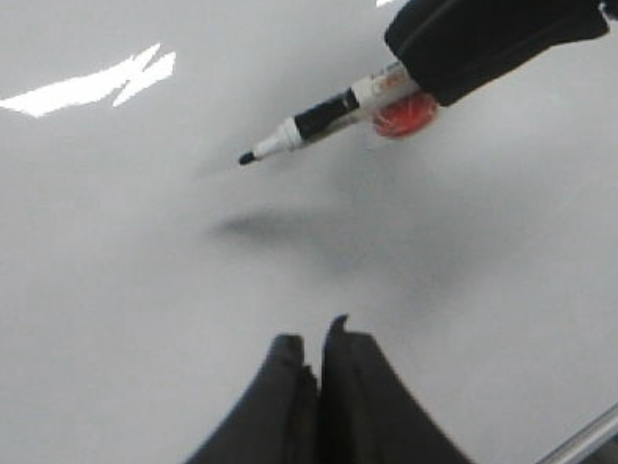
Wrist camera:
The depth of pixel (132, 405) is 14.0 inches.
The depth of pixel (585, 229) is 19.2 inches.
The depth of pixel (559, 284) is 18.8 inches.
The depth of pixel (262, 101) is 14.9 inches.
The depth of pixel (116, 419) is 13.9 inches.
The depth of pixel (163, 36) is 14.0 inches.
